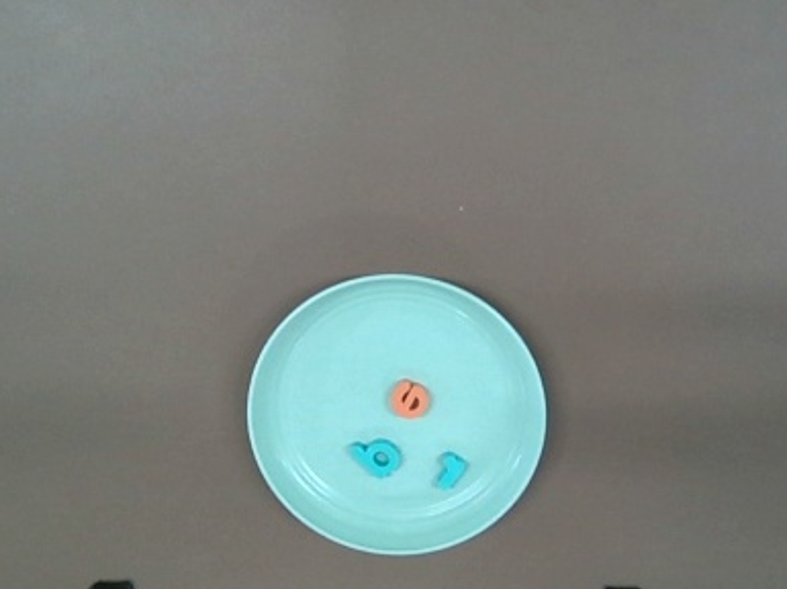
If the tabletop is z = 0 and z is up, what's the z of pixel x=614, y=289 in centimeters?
approx. 0.0 cm
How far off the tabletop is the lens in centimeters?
approx. 51.7 cm
